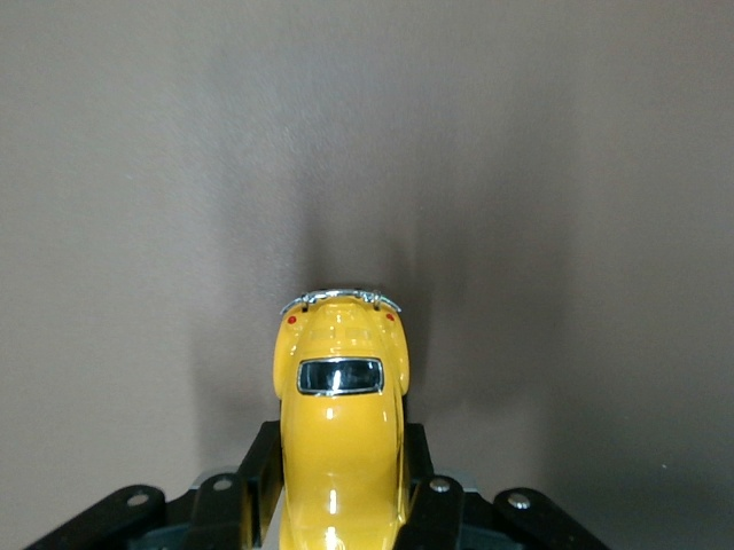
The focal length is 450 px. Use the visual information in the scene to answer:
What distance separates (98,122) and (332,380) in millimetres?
123

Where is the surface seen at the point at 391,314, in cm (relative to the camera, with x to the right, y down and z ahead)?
(0.7, 1.2, 15.6)

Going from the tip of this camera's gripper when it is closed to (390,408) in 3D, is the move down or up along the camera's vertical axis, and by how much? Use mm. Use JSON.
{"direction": "up", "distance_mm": 22}

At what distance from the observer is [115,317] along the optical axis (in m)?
0.165

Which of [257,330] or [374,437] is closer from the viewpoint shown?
[374,437]

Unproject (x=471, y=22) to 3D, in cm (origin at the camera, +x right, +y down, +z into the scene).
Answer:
(3.6, -9.2, 15.8)

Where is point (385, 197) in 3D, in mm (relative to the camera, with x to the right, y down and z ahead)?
(6, -30, 165)

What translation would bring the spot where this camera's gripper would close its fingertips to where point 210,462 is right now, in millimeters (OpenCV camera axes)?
(-53, 10, 11)

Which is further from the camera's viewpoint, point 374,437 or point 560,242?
point 560,242

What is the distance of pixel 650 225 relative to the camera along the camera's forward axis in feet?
0.563

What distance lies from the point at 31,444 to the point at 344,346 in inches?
5.23

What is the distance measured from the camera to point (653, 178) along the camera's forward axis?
6.65 inches

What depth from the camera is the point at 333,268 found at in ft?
0.548

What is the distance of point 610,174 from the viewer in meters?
0.168

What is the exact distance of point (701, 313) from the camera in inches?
6.99

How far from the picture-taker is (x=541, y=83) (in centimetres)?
16.2

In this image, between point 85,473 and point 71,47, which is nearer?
point 71,47

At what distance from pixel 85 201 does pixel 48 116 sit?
0.031 m

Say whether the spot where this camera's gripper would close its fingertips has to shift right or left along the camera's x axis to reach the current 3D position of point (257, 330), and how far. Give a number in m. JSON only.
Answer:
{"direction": "left", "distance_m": 0.033}

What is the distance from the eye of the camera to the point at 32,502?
6.83 inches

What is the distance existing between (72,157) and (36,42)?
0.039 meters

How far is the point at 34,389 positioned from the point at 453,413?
161 mm

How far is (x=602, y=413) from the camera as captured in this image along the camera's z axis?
7.14 inches

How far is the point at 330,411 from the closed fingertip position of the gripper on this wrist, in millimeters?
36

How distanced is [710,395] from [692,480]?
0.038m
